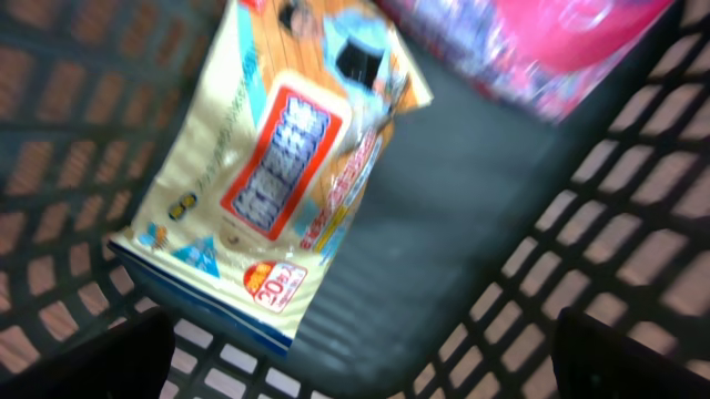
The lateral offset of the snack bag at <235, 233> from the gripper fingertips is 0.07 meters left.
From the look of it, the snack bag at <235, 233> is 0.22 meters from the camera.
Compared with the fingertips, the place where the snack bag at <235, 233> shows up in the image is higher.
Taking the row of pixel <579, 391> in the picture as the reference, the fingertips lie above it.
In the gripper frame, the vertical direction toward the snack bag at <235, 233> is down.
